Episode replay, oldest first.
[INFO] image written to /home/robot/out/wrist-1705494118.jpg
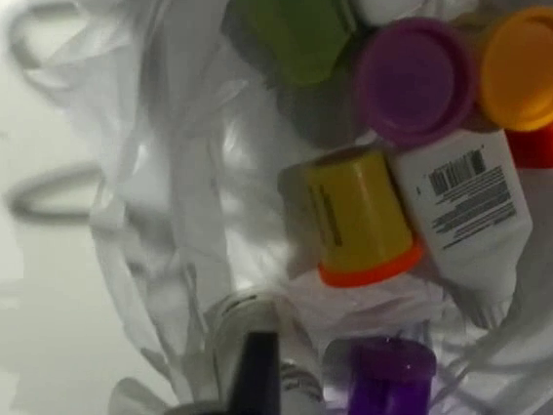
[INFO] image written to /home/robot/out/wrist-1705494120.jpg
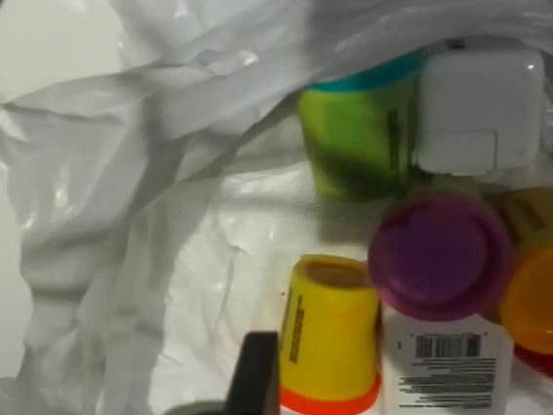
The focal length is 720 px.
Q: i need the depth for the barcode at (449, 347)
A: 29.7cm
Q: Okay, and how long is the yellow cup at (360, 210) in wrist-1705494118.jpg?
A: 6.1cm
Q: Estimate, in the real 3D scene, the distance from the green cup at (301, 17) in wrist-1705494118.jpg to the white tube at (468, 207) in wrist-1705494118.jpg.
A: 11.9cm
